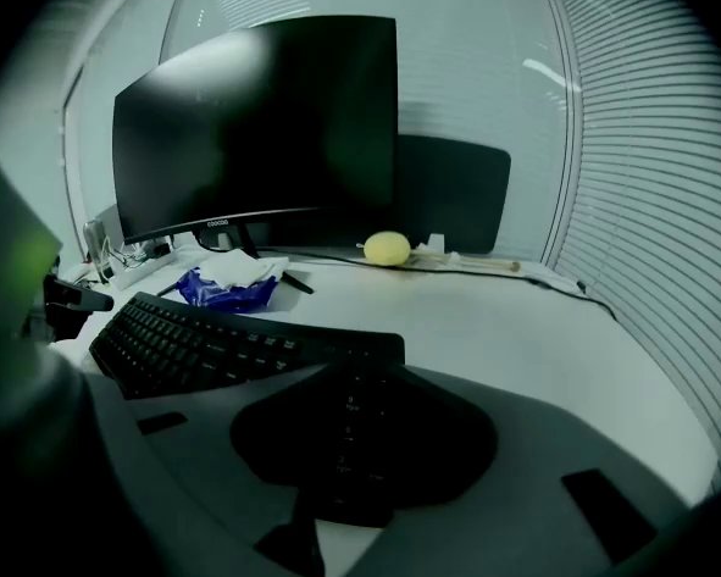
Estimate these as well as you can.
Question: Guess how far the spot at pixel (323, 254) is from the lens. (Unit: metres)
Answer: It's roughly 0.403 m from the lens.

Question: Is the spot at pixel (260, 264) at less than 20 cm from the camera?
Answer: No.

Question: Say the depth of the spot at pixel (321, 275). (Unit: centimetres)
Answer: About 33.2 cm.

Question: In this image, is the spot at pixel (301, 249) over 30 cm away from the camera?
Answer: Yes.

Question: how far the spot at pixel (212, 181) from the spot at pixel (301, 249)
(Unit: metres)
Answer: It's about 0.234 m.

